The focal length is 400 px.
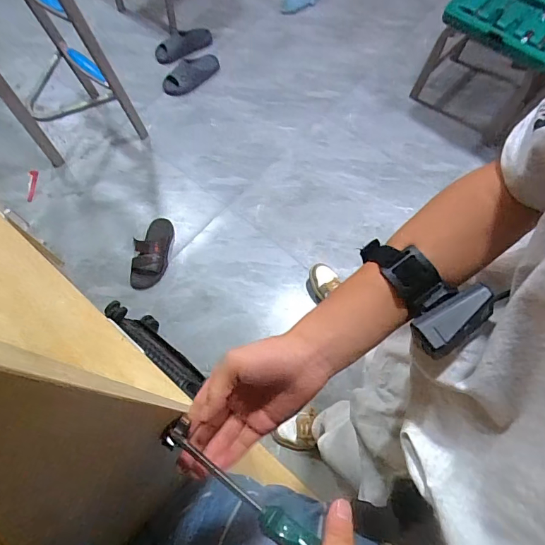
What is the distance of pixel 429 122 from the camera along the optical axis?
1537 mm

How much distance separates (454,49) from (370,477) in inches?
63.38

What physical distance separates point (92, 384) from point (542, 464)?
20.46 inches

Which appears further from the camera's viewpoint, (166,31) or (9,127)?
(166,31)

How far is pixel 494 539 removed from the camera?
257mm

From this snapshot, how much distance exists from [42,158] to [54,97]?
36.4 centimetres

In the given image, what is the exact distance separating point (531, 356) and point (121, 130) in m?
1.66

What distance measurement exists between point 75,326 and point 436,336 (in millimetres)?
489

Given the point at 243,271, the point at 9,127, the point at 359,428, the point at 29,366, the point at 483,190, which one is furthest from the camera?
the point at 9,127

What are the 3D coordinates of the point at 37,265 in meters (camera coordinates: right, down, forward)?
(-0.353, -0.011, 0.597)

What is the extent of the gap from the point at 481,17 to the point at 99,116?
141.3cm

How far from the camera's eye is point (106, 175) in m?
1.50

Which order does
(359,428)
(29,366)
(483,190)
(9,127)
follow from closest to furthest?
(483,190) < (359,428) < (29,366) < (9,127)

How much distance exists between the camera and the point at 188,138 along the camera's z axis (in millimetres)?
1562

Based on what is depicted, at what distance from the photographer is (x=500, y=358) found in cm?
28.8

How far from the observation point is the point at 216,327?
131.2cm

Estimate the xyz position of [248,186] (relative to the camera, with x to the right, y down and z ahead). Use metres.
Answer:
(-0.090, -0.319, 1.469)

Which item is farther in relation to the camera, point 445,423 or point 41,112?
point 41,112

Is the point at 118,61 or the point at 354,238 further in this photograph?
the point at 118,61

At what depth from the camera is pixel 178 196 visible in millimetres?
1456

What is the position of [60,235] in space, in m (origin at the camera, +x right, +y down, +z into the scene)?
(-0.731, -0.128, 1.373)

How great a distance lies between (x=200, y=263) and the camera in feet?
4.50

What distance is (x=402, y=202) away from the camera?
1.42 m
